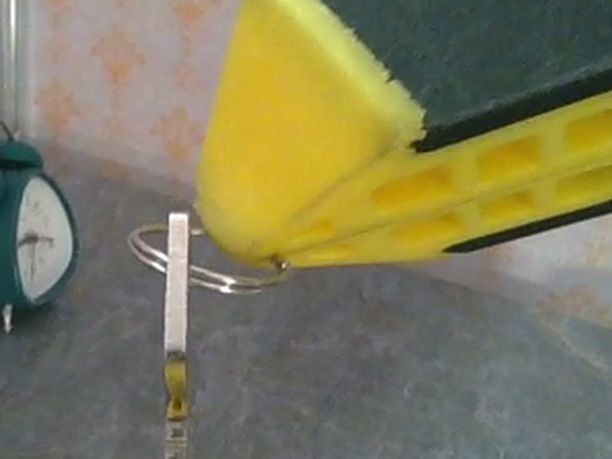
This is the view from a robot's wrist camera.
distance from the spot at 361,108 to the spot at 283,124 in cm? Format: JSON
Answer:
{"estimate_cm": 1.3}
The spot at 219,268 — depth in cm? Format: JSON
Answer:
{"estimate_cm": 56.4}
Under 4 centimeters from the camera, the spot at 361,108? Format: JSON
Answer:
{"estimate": false}
